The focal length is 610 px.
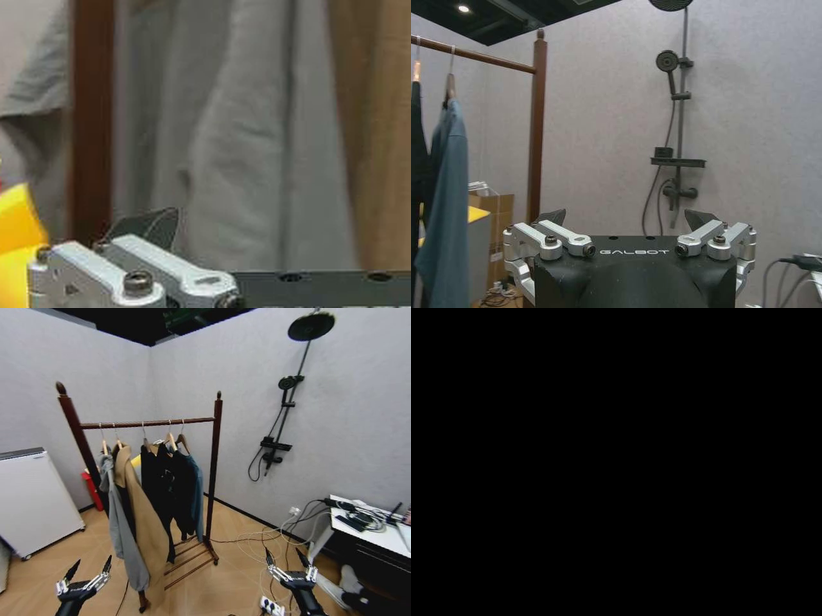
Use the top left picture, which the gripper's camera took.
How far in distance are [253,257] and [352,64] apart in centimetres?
14.5

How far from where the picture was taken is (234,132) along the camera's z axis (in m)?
0.313

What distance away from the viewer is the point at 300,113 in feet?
1.025

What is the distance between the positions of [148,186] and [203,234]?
0.218 meters

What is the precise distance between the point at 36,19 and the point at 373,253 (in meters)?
1.896

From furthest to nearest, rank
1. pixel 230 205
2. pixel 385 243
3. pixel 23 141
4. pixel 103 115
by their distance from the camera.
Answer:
pixel 23 141 → pixel 103 115 → pixel 385 243 → pixel 230 205

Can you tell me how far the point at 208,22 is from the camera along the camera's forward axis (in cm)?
41.8

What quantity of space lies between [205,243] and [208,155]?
0.044m

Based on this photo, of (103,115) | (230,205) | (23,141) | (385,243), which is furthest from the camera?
(23,141)

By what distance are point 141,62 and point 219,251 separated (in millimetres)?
241

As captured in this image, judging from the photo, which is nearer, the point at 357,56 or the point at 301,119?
the point at 301,119

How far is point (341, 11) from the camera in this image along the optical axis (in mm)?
378

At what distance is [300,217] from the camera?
1.017 feet

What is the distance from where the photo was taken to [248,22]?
32.1 cm

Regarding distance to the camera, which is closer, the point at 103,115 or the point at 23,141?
the point at 103,115

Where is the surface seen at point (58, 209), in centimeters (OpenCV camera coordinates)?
(-15.6, 5.8, 69.8)

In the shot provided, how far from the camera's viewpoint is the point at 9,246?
5.925 ft

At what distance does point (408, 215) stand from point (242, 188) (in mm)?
110

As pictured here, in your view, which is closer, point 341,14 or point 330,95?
point 330,95

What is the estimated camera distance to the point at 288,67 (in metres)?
0.318

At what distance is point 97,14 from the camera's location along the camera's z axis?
503mm

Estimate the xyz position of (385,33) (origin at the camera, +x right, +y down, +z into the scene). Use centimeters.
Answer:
(10.7, -7.2, 35.2)

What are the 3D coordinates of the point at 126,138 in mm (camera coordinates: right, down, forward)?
(-66, -14, 537)
